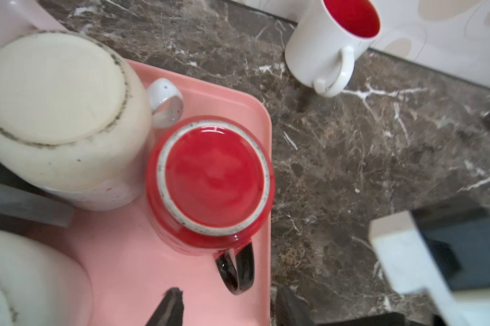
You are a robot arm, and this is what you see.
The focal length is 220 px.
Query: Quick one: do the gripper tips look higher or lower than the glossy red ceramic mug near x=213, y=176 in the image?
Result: lower
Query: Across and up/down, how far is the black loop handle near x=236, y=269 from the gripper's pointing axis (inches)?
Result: right by 0.3; down by 1.3
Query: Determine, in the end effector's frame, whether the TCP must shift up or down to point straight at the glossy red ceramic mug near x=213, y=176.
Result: up
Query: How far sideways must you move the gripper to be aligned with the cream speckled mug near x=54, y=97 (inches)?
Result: left by 3.4
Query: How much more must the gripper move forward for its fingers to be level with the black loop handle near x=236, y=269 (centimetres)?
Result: 4.7
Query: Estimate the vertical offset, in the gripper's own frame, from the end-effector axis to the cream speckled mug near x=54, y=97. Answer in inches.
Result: up by 2.9
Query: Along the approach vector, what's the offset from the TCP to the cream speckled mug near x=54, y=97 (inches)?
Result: 2.1
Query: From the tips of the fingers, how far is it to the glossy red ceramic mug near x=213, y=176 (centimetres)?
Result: 6.5
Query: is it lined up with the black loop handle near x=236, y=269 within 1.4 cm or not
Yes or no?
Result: no
